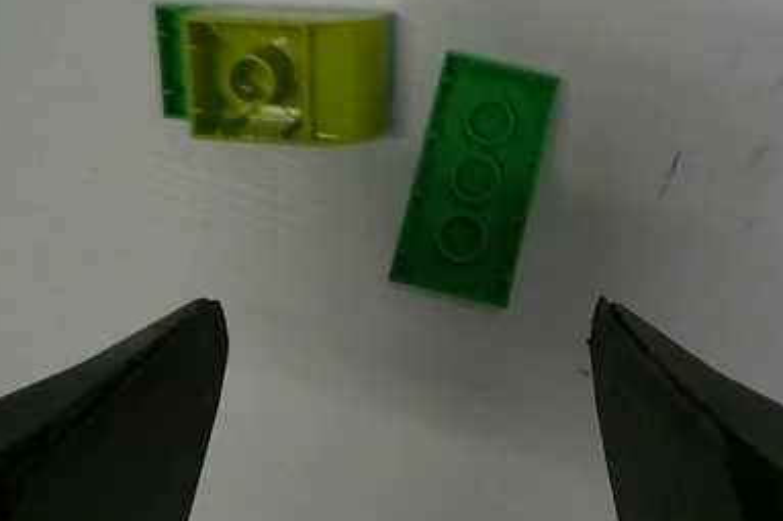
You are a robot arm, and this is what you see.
length (the green lego at x=475, y=176) ... 2.5 inches
